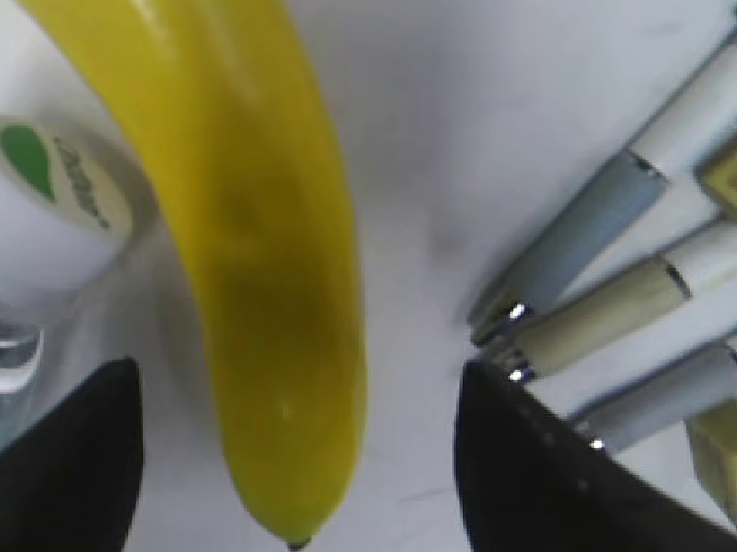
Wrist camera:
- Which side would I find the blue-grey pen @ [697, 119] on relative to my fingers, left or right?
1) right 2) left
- 1
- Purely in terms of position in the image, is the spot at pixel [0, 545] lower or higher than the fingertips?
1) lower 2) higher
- 1
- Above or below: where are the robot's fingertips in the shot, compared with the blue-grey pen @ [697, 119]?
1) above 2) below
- 2
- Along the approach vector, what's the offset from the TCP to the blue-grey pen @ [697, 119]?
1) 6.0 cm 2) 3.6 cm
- 1
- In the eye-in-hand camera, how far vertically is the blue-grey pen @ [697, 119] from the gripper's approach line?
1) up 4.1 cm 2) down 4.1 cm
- 1
